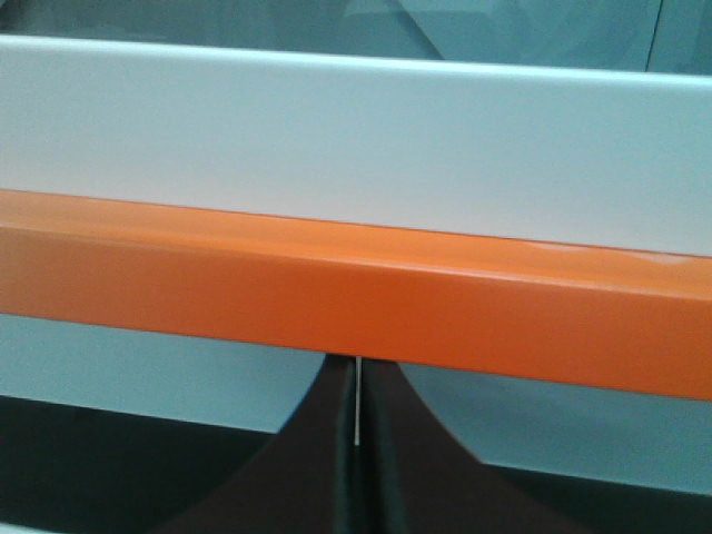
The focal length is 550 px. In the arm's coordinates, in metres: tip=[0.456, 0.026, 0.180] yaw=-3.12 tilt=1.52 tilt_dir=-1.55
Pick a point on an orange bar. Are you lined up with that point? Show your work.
Orange bar: pixel (356, 302)
Where the gripper would land, going straight down: (357, 387)
Offset right in the picture ≈ -0.001 m
Offset up in the picture ≈ -0.005 m (measured parallel to the ground, though from here the point appears above the landing spot)
Picture right, in the arm's axes = (cos(yaw), sin(yaw)) = (cos(-3.12), sin(-3.12)) = (-1.000, -0.022)
Picture up, in the arm's axes = (-sin(yaw), cos(yaw)) = (0.022, -1.000)
Move = offset right * picture right + offset up * picture up = -0.001 * (-1.000, -0.022) + (-0.005) * (0.022, -1.000) = (0.001, 0.005) m
New position = tip + move = (0.456, 0.026) + (0.001, 0.005) = (0.457, 0.031) m
Distance to move = sqrt(0.001^2 + 0.005^2) = 0.005 m
Lined up (within 0.02 m)? 0.005 < 0.02, so yes
